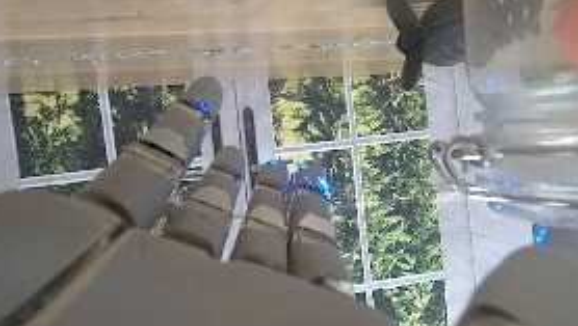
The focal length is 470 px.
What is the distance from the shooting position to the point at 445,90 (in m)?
0.661

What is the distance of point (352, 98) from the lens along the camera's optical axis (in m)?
0.651

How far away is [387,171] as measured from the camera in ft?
2.199

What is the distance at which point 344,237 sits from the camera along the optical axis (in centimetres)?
66.3

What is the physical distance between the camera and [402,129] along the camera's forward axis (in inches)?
25.98

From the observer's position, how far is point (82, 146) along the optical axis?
638 mm

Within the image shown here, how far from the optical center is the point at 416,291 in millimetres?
665

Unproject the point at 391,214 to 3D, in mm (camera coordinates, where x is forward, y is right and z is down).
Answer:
(669, 152, 69)

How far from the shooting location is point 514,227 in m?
0.681

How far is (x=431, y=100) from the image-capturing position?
0.659m
